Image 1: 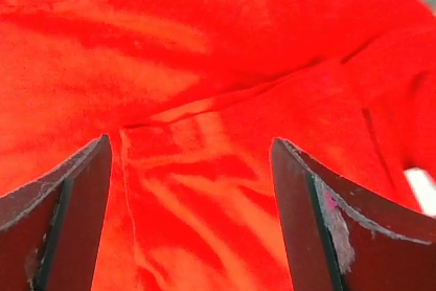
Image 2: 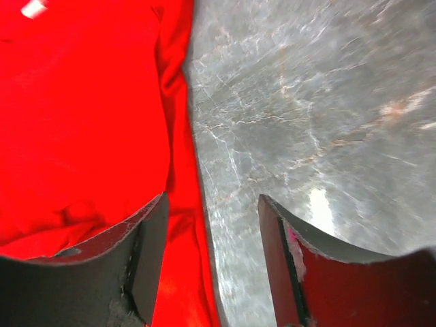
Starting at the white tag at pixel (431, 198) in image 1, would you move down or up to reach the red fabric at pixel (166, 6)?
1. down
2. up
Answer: 2. up
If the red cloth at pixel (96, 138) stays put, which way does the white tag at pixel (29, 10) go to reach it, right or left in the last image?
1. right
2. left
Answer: 1. right
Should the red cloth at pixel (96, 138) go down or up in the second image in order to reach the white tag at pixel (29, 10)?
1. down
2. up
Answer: 2. up
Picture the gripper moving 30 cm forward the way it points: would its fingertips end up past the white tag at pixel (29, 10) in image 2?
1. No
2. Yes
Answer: 2. Yes
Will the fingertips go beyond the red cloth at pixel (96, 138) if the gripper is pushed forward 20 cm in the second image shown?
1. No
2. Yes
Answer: 2. Yes
